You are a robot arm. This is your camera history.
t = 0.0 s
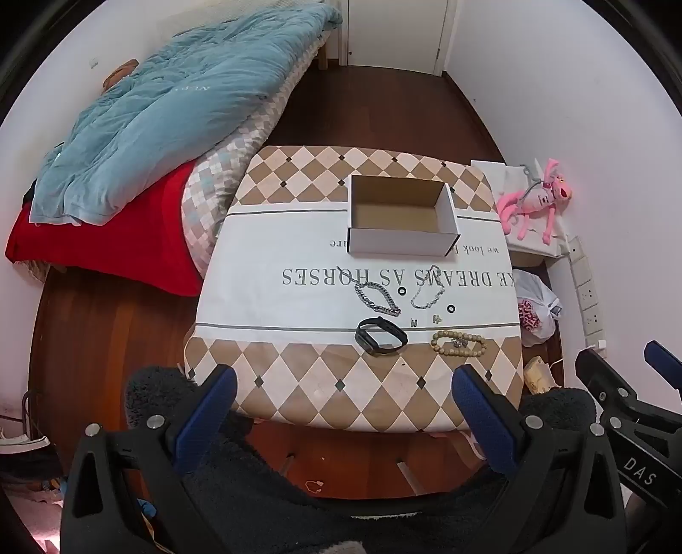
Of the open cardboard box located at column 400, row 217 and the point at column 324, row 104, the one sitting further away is the point at column 324, row 104.
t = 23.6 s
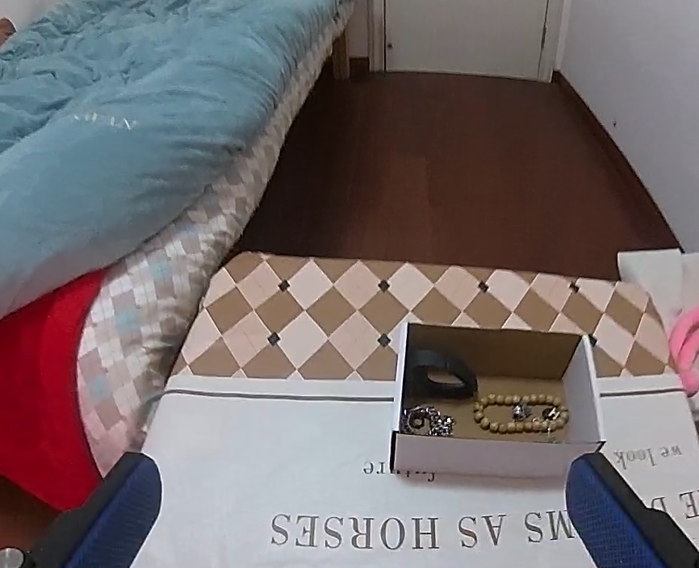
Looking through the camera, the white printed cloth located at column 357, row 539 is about 376 millimetres away.
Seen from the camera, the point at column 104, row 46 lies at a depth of 1181 millimetres.
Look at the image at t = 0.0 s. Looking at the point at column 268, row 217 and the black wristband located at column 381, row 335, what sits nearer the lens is the black wristband located at column 381, row 335.
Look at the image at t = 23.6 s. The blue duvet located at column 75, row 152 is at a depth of 537 millimetres.
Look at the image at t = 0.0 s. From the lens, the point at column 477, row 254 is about 449 millimetres away.
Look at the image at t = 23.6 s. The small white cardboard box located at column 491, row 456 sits 383 millimetres from the camera.
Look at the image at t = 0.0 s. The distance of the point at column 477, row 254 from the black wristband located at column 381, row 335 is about 247 millimetres.
